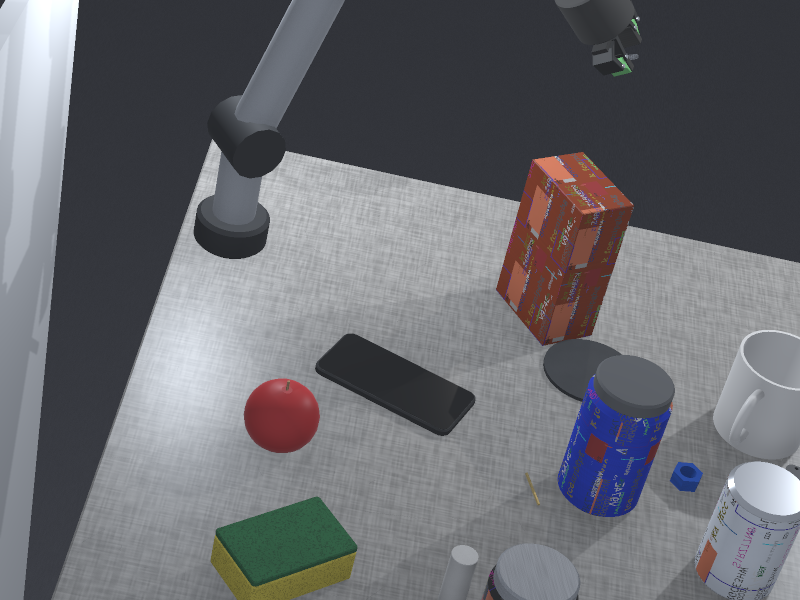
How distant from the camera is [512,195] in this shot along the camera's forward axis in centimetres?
365.9

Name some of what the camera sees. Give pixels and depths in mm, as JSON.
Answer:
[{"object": "phone", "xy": [396, 384], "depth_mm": 1757}, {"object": "box", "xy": [563, 247], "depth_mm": 1797}]

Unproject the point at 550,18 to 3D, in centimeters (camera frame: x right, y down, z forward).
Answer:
(35.4, -66.2, 427.8)

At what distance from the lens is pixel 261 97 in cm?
178.3

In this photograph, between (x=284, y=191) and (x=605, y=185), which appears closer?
(x=605, y=185)

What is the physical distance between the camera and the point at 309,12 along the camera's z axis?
1.742m

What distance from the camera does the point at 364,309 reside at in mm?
1852

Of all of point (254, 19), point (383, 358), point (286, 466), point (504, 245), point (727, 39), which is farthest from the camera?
point (727, 39)

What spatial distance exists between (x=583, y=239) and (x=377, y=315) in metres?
0.226

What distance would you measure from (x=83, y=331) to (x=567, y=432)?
1497 mm

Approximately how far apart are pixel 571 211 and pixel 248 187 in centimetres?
32.8

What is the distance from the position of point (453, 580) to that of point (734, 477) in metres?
0.269

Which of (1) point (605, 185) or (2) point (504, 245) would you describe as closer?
(1) point (605, 185)

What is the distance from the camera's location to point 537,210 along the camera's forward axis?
182.6cm

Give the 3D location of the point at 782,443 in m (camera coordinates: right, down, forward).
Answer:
(0.373, 0.140, 1.777)

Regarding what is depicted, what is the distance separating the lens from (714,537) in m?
1.605

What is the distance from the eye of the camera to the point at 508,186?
3682 millimetres

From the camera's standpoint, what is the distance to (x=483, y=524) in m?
1.640
